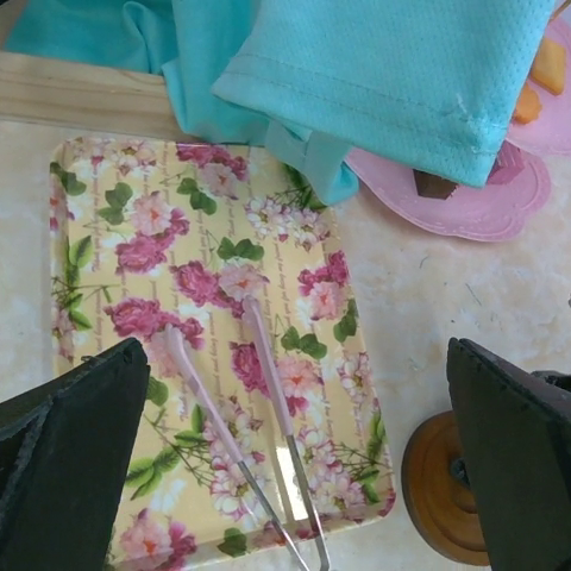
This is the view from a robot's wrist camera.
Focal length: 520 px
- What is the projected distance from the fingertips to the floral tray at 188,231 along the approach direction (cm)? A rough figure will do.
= 20
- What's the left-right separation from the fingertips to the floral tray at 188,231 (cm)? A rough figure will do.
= left 8
